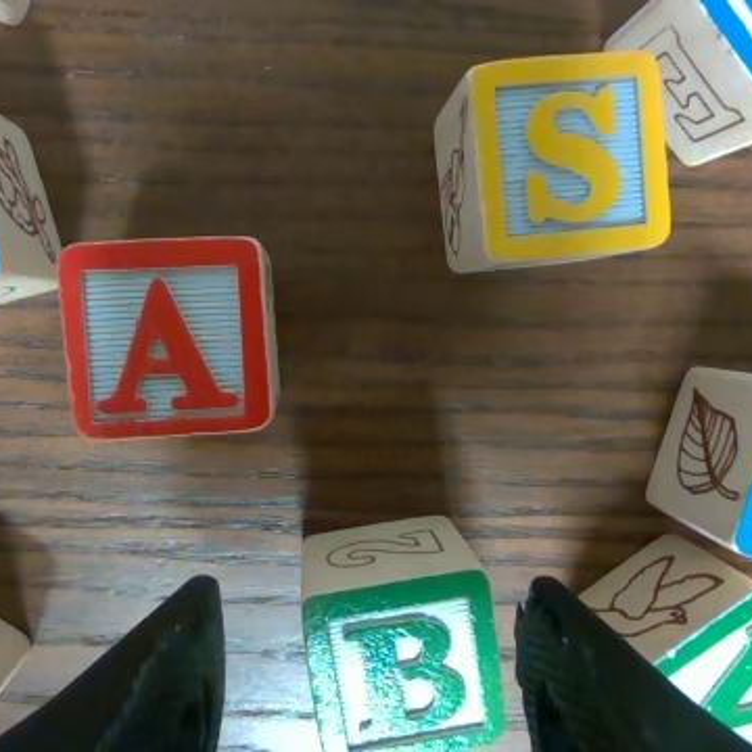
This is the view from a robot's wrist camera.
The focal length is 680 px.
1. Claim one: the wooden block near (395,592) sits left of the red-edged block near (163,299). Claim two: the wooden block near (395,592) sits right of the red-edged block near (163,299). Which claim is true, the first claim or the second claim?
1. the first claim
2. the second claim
2.
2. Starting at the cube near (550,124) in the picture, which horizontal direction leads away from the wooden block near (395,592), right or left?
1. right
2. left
1.
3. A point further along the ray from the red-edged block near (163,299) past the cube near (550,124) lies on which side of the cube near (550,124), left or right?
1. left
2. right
2.
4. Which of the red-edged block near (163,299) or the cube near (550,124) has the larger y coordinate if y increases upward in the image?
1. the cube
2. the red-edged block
1.
